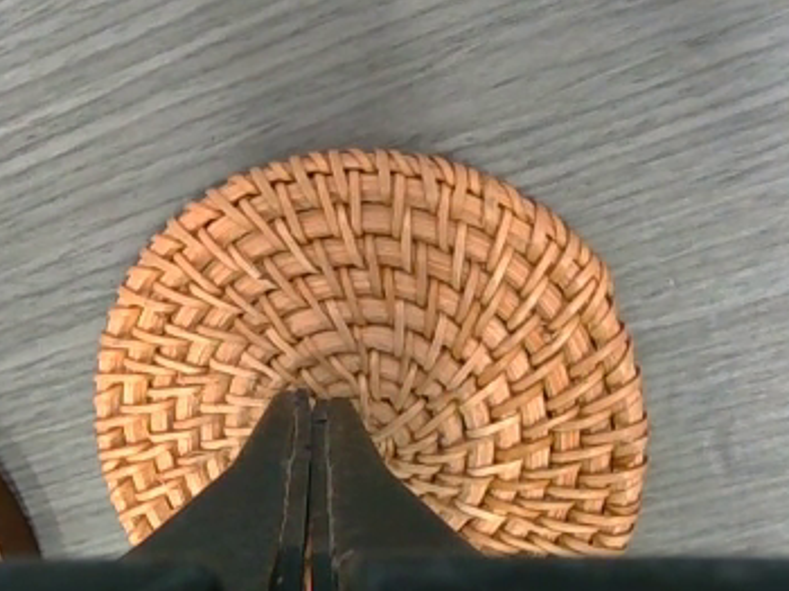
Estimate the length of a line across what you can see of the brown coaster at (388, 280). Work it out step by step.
Actual size ≈ 8.9 cm
Edges: (101, 341), (635, 358)
Size in pixels = √((635 − 101)² + (358 − 341)²) = 534 px
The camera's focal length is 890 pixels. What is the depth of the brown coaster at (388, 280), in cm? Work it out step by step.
Distance = focal length × actual size / size in pixels = 890 × 8.9 / 534 = 14.8 cm
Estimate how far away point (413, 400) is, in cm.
14.8
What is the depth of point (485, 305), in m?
0.14
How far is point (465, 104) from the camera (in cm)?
14.1
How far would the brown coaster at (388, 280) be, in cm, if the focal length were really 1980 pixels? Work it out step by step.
Distance = focal length × actual size / size in pixels = 1980 × 8.9 / 534 = 33.0 cm
